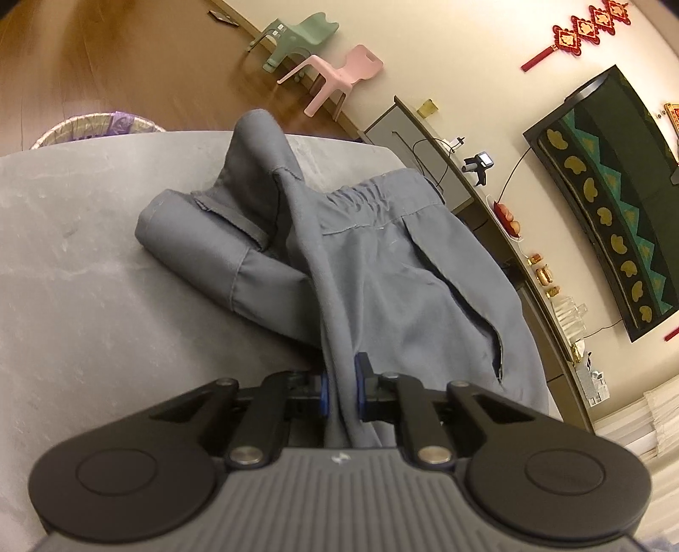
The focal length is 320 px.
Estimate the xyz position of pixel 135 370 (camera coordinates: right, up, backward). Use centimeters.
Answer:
(-10.0, -4.1, -12.3)

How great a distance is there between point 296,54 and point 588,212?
2.251 m

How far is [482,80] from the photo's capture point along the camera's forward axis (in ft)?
4.897

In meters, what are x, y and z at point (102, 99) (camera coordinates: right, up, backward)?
(-0.938, 0.715, -0.787)

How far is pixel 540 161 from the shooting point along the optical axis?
1.429 meters

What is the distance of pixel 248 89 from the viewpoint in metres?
1.533

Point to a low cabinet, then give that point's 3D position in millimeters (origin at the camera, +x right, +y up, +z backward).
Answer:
(501, 237), at (871, 258, -1582)

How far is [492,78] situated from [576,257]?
1.198 m

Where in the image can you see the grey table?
(76, 254)

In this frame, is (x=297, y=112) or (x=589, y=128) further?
(x=297, y=112)

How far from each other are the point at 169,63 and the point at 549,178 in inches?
87.03

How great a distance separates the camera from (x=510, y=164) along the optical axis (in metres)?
1.584

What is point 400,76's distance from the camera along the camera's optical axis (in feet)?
5.720

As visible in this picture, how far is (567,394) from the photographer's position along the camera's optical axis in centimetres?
141.0

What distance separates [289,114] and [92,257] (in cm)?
186.1

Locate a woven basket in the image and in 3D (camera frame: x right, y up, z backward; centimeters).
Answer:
(98, 127), at (-39.8, 25.4, -34.6)

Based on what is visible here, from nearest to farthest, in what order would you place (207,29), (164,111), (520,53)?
(164,111)
(520,53)
(207,29)

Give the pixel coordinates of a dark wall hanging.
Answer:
(611, 199)

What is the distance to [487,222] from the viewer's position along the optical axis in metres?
1.602

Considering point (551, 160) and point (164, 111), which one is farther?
point (551, 160)

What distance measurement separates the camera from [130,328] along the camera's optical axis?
12.9 cm
